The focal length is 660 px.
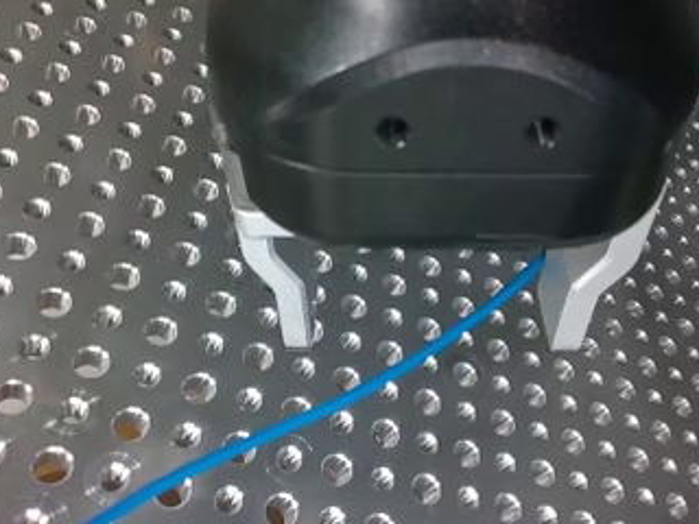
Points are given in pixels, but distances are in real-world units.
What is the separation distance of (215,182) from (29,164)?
0.181 ft

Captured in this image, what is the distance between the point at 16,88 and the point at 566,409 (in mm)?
215

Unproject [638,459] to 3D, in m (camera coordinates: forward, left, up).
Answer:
(0.237, -0.106, -0.073)

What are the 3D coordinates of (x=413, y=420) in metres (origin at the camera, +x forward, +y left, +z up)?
(0.206, -0.020, -0.050)

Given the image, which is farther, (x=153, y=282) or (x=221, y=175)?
(x=221, y=175)

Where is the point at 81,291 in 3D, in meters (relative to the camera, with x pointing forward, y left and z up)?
(0.189, 0.074, -0.008)

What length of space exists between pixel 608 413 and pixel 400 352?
0.09 metres

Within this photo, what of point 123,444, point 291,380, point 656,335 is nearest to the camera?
point 123,444

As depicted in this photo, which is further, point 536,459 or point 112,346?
point 536,459

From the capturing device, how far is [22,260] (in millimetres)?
188

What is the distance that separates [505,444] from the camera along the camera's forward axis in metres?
0.21

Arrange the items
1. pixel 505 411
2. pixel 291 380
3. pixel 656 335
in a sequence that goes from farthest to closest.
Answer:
pixel 656 335
pixel 505 411
pixel 291 380

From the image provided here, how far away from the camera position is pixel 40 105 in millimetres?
224

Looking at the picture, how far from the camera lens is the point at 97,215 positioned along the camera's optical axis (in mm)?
205

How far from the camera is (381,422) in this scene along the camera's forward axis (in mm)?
202

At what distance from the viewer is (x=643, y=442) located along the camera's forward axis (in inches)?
9.38

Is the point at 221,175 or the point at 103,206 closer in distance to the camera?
the point at 103,206

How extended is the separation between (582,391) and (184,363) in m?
0.14

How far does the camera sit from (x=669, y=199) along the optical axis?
0.34 meters

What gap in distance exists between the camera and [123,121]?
0.751 ft

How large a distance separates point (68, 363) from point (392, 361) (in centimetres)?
9.5

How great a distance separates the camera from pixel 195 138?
0.775ft

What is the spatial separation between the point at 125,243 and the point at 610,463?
0.18 metres
